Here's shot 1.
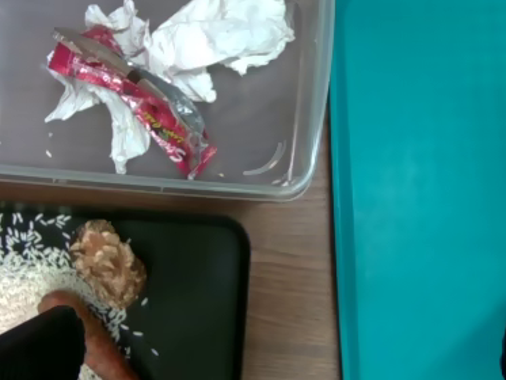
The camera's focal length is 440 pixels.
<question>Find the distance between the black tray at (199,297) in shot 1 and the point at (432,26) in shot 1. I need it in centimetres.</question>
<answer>29.3 cm</answer>
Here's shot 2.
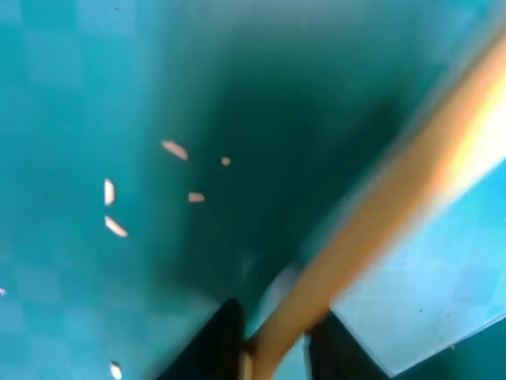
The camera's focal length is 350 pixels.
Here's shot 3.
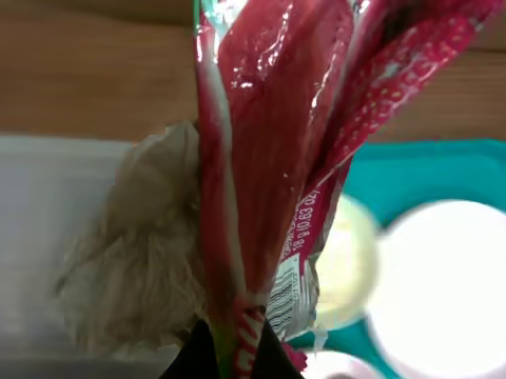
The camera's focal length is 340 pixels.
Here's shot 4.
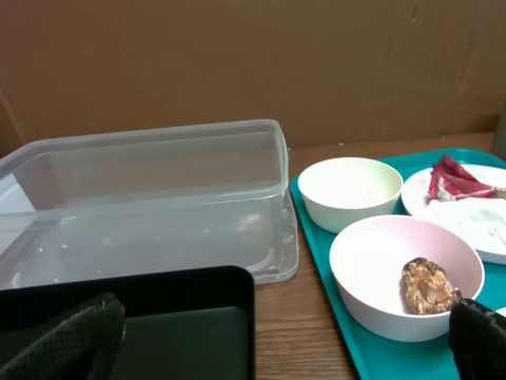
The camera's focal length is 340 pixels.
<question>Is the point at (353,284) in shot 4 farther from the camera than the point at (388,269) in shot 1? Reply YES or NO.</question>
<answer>NO</answer>
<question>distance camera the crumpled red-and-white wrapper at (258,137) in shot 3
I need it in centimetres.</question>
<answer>8.2 cm</answer>
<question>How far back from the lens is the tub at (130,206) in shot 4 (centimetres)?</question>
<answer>29.3 cm</answer>
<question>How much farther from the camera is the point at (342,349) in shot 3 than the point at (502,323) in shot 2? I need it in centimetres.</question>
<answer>24.3 cm</answer>
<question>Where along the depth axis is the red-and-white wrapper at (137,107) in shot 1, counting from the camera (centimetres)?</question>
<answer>33.6 cm</answer>
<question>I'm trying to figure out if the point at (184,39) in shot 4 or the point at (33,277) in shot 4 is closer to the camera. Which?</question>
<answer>the point at (33,277) in shot 4</answer>
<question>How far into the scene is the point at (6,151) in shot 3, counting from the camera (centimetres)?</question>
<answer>32.6 cm</answer>
